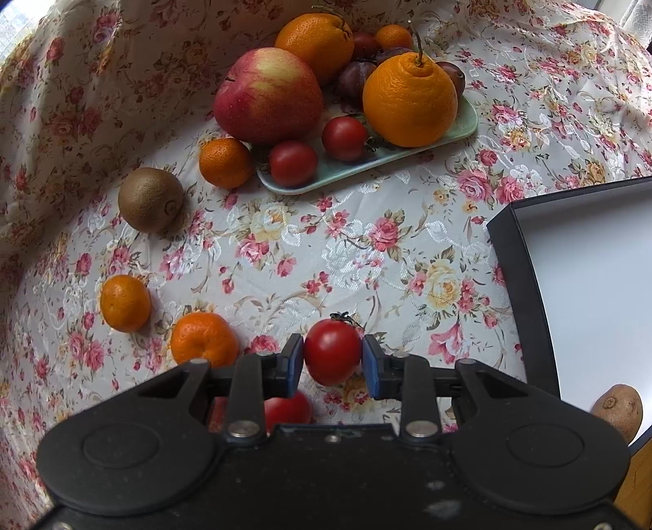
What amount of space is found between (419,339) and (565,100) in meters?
0.308

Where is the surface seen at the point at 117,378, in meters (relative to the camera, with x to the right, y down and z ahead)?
(-0.179, 0.091, 0.191)

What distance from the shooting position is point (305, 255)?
0.204m

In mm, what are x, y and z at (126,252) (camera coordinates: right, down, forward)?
(-177, -12, 215)

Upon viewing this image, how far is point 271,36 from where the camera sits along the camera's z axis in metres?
0.213

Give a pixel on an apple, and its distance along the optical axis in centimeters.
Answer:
(267, 93), 16.2 centimeters

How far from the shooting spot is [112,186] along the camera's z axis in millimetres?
239

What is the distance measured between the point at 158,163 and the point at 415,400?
28.1 centimetres

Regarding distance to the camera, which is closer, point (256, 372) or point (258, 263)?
point (256, 372)

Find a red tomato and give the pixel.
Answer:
[332,352]

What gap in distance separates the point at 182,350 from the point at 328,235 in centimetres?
12.2

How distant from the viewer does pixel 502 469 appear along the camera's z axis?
0.130 feet

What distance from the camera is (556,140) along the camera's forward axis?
21.1 centimetres

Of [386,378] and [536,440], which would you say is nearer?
[536,440]

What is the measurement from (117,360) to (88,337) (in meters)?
0.043

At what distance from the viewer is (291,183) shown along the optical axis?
20.2cm

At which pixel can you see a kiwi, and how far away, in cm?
(151, 199), 18.6 cm

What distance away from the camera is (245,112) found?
169 millimetres

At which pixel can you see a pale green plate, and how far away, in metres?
[464,122], 0.220 metres

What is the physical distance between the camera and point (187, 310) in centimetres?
20.1

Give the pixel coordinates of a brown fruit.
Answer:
(617,412)

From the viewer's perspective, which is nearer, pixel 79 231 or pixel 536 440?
pixel 536 440
